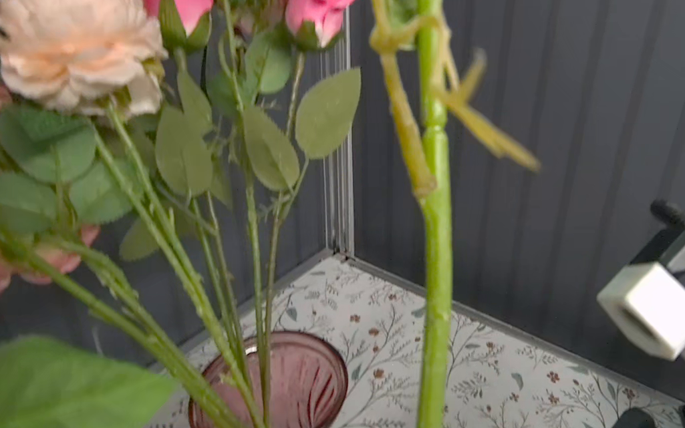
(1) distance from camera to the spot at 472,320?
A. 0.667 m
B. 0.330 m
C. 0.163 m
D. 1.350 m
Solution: A
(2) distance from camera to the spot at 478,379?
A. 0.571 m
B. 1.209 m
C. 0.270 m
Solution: A
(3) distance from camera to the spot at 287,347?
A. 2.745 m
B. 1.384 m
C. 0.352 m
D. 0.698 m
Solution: C
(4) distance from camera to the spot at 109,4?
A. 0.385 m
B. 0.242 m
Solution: B
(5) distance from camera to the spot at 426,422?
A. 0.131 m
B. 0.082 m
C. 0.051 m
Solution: B
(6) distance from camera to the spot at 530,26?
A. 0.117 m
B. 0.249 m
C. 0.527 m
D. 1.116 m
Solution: C
